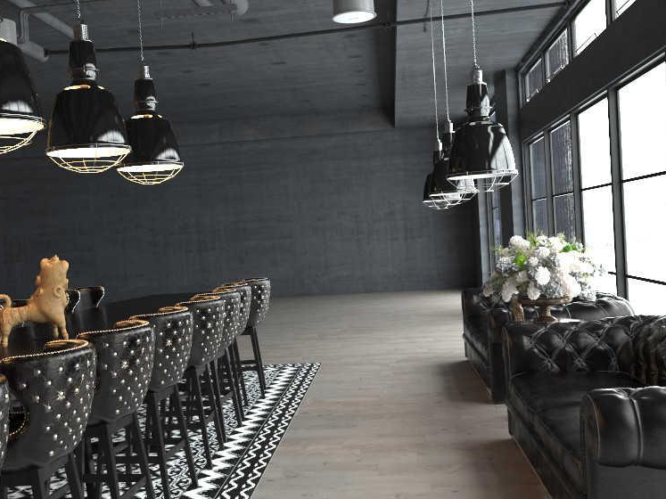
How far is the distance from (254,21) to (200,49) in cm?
159

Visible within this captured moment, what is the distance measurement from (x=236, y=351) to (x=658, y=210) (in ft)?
12.0

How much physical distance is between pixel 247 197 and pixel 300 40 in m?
7.78

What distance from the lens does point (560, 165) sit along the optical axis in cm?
1005

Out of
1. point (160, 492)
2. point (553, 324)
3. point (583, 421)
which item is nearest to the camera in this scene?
point (583, 421)

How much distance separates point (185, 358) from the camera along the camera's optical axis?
4434 mm

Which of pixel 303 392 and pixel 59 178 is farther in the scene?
pixel 59 178

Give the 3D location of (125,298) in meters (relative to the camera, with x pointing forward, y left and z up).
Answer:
(19.37, 5.15, -1.20)

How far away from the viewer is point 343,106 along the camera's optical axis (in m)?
18.1

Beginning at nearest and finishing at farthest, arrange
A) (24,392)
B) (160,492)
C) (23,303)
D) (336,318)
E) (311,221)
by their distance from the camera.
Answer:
(24,392), (160,492), (23,303), (336,318), (311,221)

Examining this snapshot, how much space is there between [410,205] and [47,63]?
30.8ft

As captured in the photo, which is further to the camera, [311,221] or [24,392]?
[311,221]

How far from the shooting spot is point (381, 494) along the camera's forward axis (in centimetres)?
441

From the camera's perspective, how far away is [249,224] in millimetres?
19086

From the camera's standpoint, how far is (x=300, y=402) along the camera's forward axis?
695cm

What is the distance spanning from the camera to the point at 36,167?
1945cm

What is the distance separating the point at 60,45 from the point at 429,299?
871cm

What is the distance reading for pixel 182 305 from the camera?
4990 mm

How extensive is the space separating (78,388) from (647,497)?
7.51ft

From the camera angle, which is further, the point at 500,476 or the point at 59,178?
the point at 59,178

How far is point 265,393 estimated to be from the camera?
24.4 ft

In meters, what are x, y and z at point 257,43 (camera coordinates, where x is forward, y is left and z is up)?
(11.64, 1.12, 3.04)

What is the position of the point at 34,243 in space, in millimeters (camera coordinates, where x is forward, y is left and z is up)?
(19501, 7492, 147)
